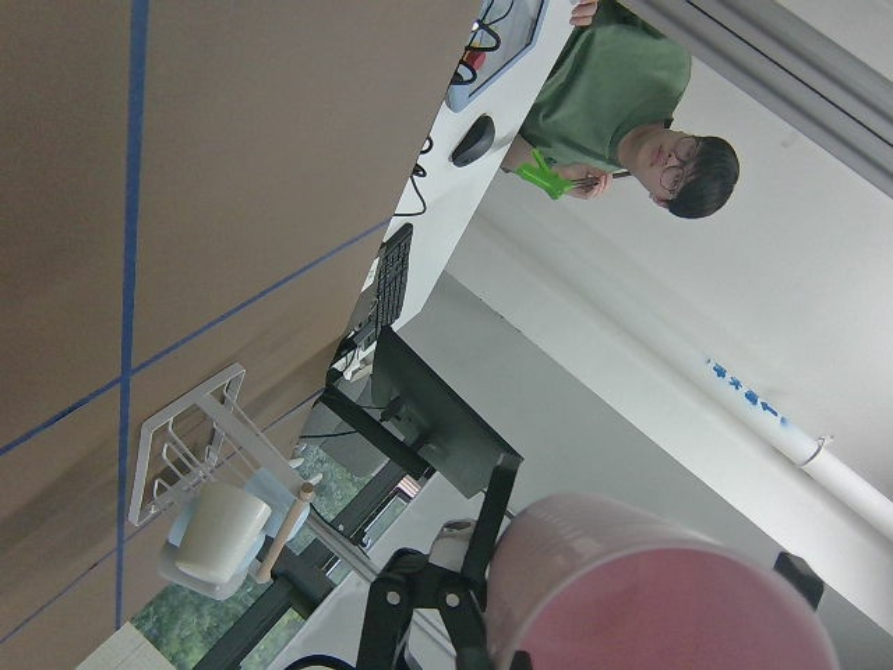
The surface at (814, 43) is 27.3 cm above the table.
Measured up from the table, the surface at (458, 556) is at 30.2 cm.
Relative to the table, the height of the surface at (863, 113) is 33.5 cm.
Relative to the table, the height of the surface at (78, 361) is 0.0 cm.
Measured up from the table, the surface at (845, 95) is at 31.7 cm.
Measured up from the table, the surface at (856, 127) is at 33.9 cm.
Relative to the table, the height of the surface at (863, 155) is 35.8 cm.
